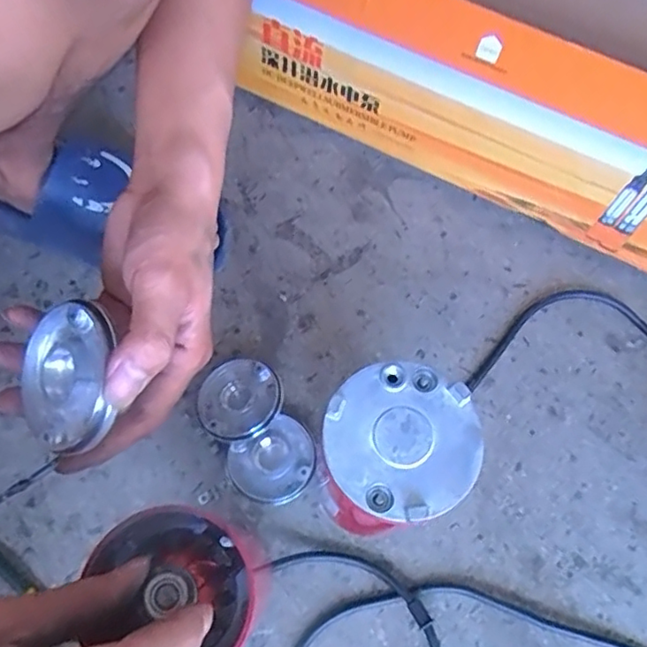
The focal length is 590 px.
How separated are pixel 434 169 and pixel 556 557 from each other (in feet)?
1.225

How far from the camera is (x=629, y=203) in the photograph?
1.709 feet

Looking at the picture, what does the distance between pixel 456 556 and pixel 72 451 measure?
333 millimetres

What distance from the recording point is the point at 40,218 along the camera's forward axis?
54.0 cm

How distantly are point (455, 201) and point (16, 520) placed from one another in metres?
0.502

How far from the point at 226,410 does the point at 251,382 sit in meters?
0.032

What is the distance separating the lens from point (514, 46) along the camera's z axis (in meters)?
0.454

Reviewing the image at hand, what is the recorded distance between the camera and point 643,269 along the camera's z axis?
57.3 centimetres

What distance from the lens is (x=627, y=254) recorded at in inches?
22.29

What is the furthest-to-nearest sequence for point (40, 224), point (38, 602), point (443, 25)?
1. point (40, 224)
2. point (443, 25)
3. point (38, 602)

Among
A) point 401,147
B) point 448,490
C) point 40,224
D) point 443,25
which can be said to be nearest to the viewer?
point 448,490

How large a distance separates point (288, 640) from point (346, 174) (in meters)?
0.437

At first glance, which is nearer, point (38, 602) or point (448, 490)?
point (38, 602)

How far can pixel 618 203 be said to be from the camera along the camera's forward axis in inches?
20.80

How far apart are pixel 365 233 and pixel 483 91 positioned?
0.561 feet

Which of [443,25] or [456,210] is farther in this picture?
[456,210]

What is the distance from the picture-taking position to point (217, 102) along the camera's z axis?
13.25 inches

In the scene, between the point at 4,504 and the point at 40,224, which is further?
the point at 40,224

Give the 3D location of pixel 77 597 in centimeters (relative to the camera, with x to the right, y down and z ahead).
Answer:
(-9.9, 11.0, 23.8)

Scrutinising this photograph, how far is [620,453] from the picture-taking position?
1.722ft

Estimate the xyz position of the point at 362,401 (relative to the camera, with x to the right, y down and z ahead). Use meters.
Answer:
(0.019, 0.038, 0.287)

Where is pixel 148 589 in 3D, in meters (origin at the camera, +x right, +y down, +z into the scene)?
(-0.076, 0.115, 0.259)

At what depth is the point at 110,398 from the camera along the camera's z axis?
26.6 cm
